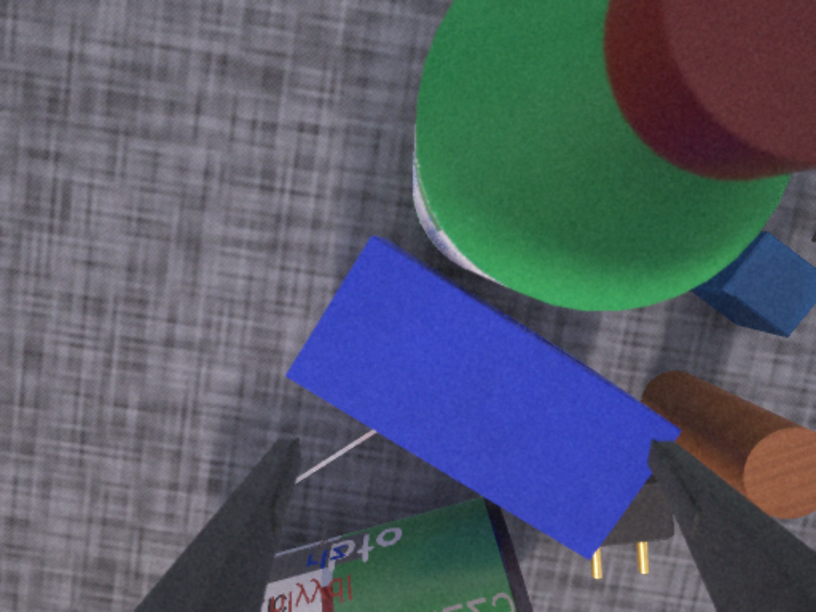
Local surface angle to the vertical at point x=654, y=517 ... 90°
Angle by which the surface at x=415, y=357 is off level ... 0°
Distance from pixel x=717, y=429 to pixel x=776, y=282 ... 2.3 inches
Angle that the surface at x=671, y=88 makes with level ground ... 90°
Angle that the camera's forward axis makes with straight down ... 7°
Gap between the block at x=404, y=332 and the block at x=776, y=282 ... 1.9 inches
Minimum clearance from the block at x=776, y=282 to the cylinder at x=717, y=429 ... 1.0 inches
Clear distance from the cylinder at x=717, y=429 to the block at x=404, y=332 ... 1.0 inches
